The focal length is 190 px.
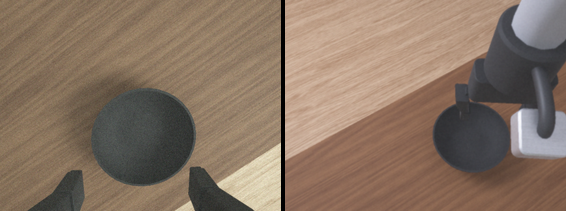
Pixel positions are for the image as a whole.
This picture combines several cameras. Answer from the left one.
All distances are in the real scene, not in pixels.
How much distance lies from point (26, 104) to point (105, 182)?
16.1 centimetres

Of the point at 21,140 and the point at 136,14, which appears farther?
the point at 21,140

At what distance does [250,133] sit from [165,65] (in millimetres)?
173

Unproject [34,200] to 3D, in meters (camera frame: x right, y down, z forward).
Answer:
(-0.161, 0.144, 0.291)

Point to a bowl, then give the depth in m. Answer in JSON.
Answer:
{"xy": [143, 136], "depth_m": 0.279}

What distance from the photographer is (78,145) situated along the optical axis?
0.907ft

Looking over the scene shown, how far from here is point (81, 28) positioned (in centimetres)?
24.0

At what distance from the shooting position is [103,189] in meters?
0.298

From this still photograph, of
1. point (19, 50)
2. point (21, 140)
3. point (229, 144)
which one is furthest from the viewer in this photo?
point (229, 144)

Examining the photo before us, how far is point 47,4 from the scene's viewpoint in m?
0.230

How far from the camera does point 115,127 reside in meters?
0.270

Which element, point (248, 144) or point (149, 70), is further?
point (248, 144)

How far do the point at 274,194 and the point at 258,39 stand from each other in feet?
4.607

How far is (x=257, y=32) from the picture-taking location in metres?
0.263

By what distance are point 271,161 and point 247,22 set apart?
1242 millimetres

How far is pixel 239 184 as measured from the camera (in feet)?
3.987

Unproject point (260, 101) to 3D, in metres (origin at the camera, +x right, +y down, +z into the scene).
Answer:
(0.180, -0.007, 0.287)

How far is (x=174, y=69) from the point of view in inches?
10.38
